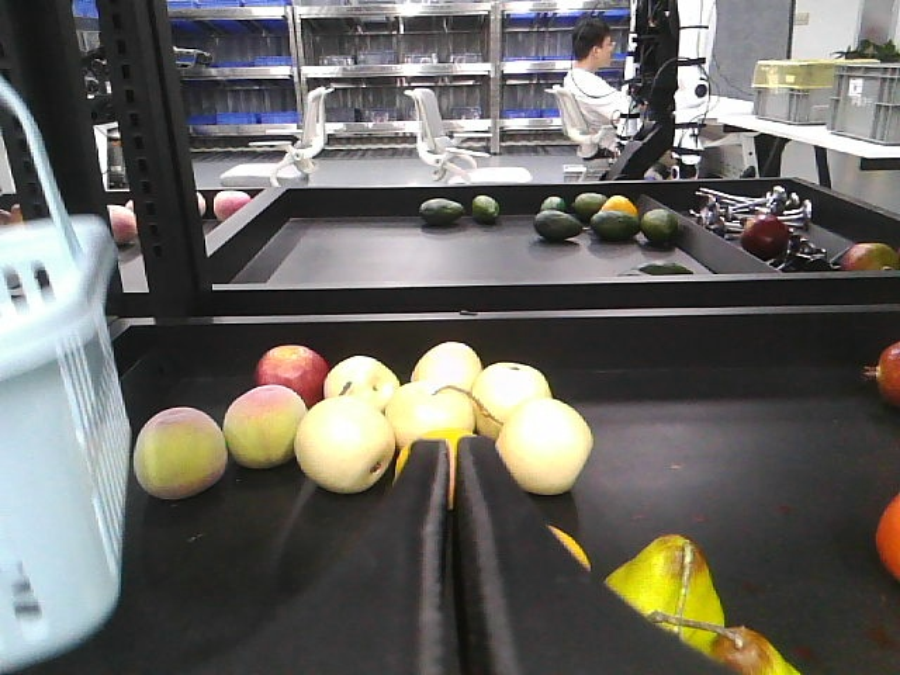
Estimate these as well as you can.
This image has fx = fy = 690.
Prompt: Would you be wrong to say the basket at <63, 422> is in neither the centre nor the left of the picture?
Response: Yes

Prompt: With sorted(objs, key=lambda o: o.x), would the pear at <667, 580> appear before or after a detection at the image's centre column?
Response: After

Prompt: Would cropping away the right half of this picture keep the basket at <63, 422> in view?
Response: Yes

Prompt: Is 'go right' good advice for getting the gripper to the pear at <667, 580>, judging by the camera view?
Response: Yes

